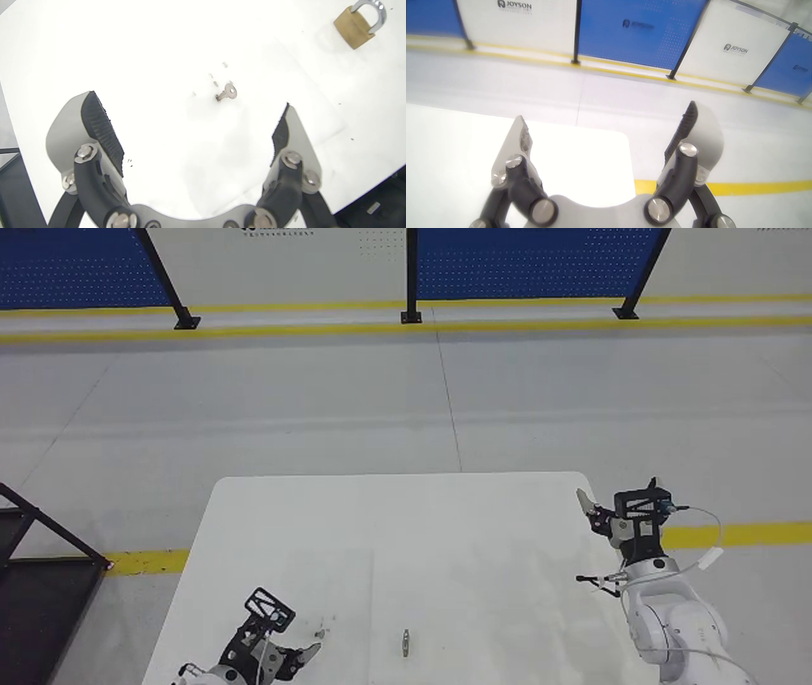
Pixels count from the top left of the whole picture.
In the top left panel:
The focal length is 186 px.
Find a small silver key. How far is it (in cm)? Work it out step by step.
Pixel: (228, 92)
Endpoints: (216, 100), (235, 88)
Size in pixels = √((235 − 216)² + (100 − 88)²) = 22 px
True size ≈ 2.8 cm
Distance = focal length × true size / size in pixels = 186 × 2.8 / 22 = 23.7 cm
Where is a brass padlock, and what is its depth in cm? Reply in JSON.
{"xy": [357, 25], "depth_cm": 20.2}
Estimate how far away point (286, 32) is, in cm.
24.5
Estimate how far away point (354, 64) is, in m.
0.225
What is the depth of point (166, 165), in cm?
24.8
